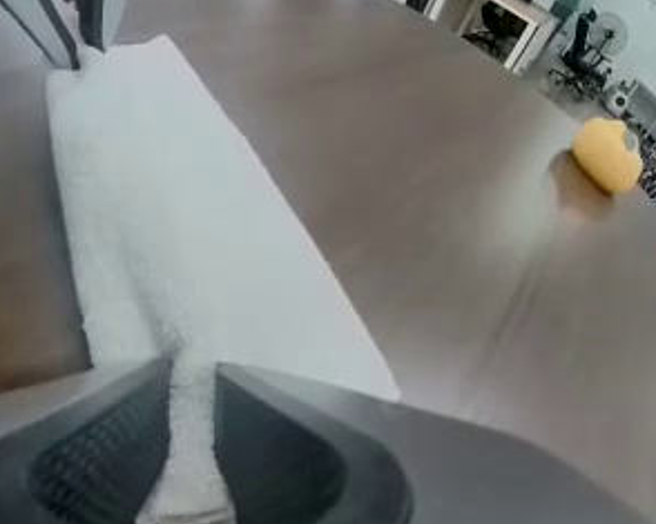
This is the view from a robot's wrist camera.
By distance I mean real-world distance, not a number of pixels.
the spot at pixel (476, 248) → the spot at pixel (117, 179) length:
0.222 m.
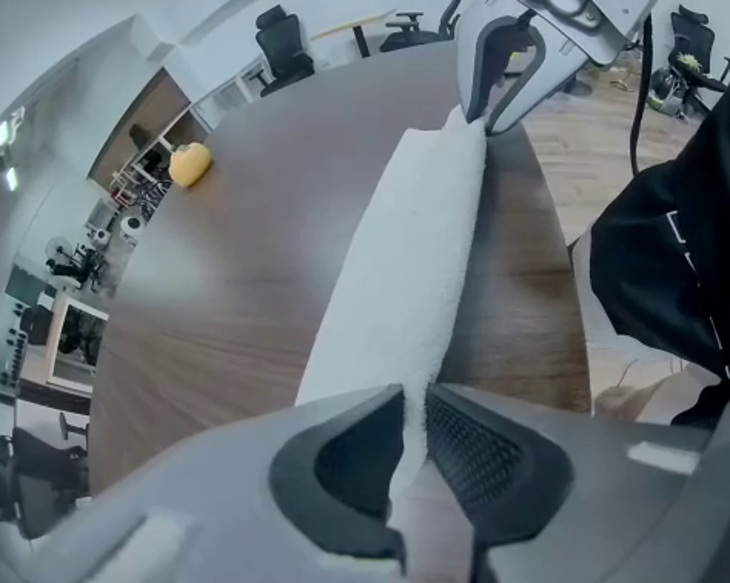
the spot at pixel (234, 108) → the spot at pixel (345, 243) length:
3.584 m.
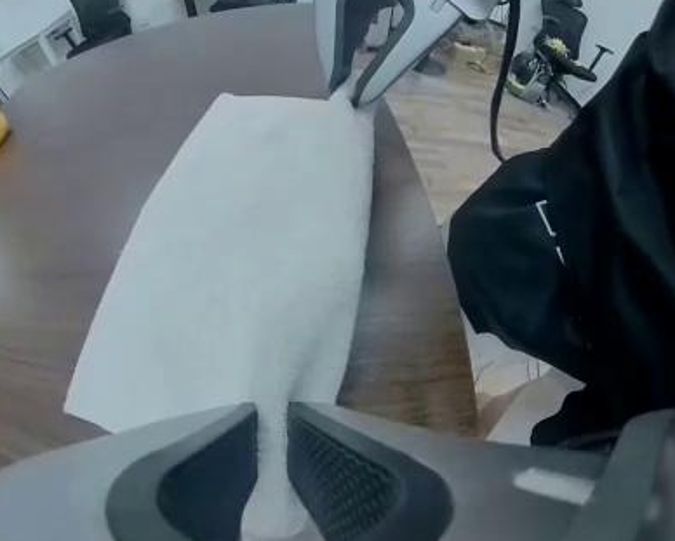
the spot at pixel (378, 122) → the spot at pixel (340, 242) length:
0.144 m.
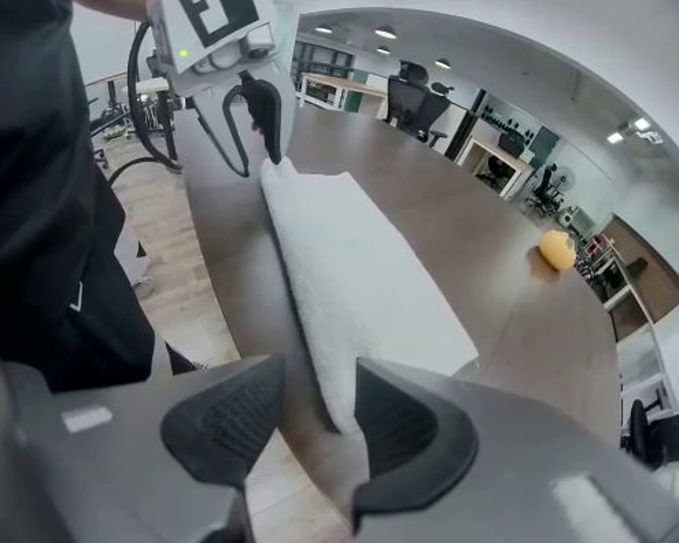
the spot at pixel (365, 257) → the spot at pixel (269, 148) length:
0.164 m.
